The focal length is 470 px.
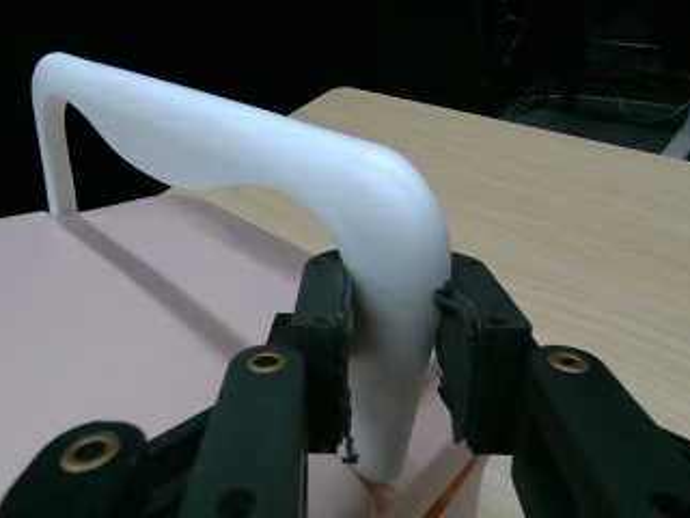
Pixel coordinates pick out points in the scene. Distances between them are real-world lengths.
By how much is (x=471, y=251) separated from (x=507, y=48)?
1.740 metres

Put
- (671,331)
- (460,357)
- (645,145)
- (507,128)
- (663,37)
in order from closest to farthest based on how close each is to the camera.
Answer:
(460,357)
(671,331)
(507,128)
(645,145)
(663,37)

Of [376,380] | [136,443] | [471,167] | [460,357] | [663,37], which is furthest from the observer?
[663,37]

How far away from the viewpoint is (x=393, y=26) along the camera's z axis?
1.540m

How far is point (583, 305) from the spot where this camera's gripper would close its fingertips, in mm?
303

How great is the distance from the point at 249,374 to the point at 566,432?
4.2 centimetres

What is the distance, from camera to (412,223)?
87mm

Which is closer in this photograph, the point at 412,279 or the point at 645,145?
the point at 412,279

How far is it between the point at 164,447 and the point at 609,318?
0.360m

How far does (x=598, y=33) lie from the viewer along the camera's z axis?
1.929 m

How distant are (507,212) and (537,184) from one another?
5.6 cm

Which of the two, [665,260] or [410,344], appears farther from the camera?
[665,260]

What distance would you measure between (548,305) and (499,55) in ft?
5.654

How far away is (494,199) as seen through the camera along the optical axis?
468 millimetres

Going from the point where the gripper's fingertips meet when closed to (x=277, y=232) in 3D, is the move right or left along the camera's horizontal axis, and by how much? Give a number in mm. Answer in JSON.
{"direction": "left", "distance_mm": 79}

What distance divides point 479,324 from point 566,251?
37.0 centimetres

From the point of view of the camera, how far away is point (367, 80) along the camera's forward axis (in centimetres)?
168.2

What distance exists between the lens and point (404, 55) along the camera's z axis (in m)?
1.593

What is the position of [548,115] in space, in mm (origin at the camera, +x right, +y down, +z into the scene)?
(785, -552, 1787)

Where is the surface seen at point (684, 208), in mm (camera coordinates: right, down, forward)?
(308, -46, 418)

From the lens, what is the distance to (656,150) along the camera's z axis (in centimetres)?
152.4

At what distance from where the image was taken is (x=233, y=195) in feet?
1.792

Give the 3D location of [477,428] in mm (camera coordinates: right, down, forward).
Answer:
(22, 28, 77)

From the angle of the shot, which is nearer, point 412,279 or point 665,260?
point 412,279

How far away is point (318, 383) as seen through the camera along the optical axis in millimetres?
76

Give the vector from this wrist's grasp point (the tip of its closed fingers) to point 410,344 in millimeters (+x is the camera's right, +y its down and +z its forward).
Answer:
(3, 11, -17)

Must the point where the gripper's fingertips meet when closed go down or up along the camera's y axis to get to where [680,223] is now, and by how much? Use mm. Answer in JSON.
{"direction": "up", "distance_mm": 38}
